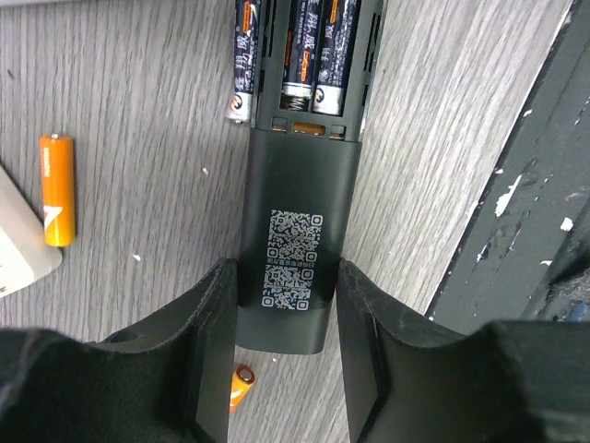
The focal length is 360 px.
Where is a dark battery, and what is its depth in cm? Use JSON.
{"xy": [306, 60], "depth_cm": 11.4}
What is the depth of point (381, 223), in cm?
14.7
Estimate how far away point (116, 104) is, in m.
0.133
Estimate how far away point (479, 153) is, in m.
0.137
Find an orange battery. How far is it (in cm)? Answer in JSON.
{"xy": [56, 147], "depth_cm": 13.3}
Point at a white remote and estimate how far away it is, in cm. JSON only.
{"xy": [28, 258], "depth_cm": 13.6}
